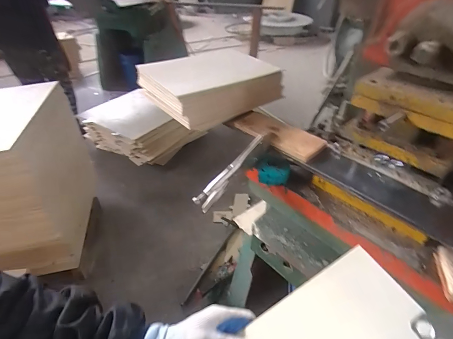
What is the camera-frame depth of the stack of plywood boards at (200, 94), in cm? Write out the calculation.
Edges: (147, 95), (281, 70)
True size across the view ≈ 38.5 cm
Size in the image = √((281 − 147)² + (95 − 70)²) = 136 px
Focal length ≈ 280 px
Depth = focal length × true size / size in the image = 280 × 38.5 / 136 = 79.3 cm
